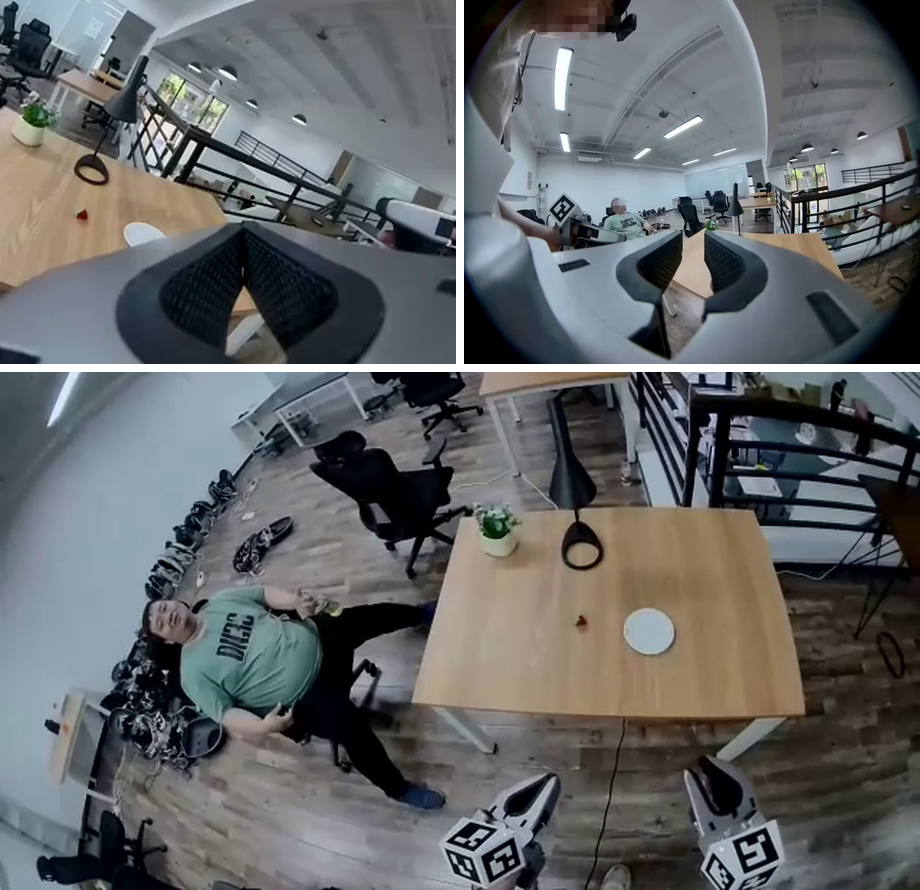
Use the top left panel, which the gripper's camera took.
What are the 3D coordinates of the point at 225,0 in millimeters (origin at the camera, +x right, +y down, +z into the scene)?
(-52, -2060, 1952)

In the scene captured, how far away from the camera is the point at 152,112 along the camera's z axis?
8.582 ft

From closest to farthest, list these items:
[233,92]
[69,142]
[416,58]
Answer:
1. [69,142]
2. [416,58]
3. [233,92]

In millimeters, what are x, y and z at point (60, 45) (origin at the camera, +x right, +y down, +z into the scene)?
(-3869, -2743, 3598)

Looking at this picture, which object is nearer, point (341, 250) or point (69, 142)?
point (341, 250)

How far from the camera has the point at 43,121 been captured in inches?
26.77

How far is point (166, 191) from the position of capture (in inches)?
43.87

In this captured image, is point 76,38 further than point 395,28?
Yes

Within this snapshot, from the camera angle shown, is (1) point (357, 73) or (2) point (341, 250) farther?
(1) point (357, 73)

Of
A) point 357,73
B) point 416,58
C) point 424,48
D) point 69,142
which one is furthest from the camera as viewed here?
point 357,73

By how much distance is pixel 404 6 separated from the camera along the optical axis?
1.570 metres

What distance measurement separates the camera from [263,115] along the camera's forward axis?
6742 millimetres

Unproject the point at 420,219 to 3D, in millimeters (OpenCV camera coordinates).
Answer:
(189, 51, 186)

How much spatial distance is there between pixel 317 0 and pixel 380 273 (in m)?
1.498

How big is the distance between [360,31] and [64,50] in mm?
5929

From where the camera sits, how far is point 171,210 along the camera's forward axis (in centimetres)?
98.0

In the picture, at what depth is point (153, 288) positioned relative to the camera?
0.226 feet

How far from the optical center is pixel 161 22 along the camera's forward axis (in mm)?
4316

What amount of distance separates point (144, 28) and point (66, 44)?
1.976 metres

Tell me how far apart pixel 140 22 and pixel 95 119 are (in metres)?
3.179

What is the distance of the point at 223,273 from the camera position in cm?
10.4

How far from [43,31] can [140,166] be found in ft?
8.945

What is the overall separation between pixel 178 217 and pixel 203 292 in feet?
2.942
